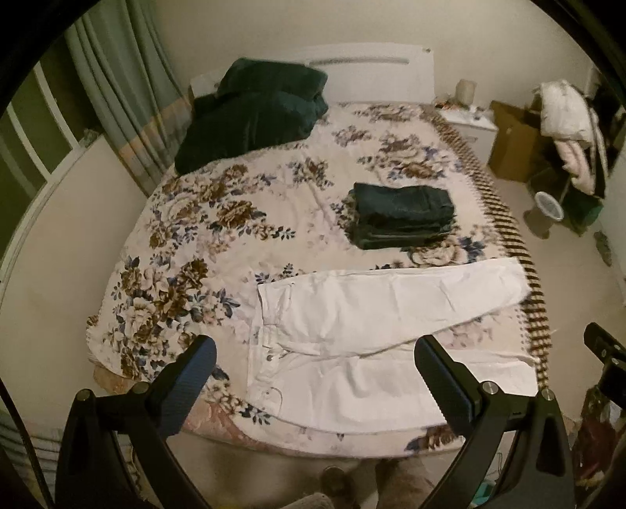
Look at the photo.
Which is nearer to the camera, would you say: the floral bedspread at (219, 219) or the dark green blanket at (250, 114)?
The floral bedspread.
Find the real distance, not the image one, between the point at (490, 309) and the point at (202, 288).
89.9 cm.
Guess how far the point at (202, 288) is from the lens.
72.2 cm.
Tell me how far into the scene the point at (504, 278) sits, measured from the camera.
56.1 cm.
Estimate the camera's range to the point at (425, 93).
121.2 cm.
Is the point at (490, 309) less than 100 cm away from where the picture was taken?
Yes.
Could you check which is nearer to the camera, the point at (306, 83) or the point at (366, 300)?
The point at (366, 300).
